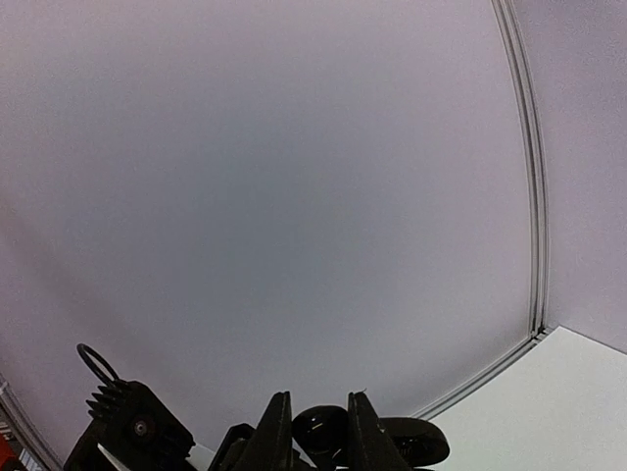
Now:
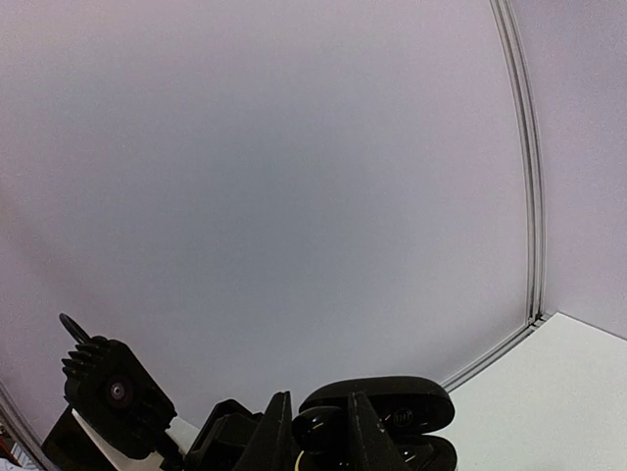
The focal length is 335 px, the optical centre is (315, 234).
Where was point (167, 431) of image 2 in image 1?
[186, 459]
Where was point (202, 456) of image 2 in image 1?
out of view
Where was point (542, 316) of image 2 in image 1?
[544, 329]
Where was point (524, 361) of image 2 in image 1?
[526, 374]
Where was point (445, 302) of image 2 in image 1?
[449, 317]
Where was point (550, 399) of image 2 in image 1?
[551, 413]
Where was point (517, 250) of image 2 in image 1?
[521, 264]
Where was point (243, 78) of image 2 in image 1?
[250, 96]
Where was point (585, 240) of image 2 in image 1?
[589, 255]
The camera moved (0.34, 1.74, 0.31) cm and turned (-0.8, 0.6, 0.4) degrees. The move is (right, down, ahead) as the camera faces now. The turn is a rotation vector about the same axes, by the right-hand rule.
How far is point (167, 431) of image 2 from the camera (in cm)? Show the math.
In image 1: (186, 459)
Lens distortion: too large to triangulate
Depth ~ 13.2 cm
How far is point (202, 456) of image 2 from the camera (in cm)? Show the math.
In image 1: out of view, so can't triangulate
Depth ~ 12.2 cm
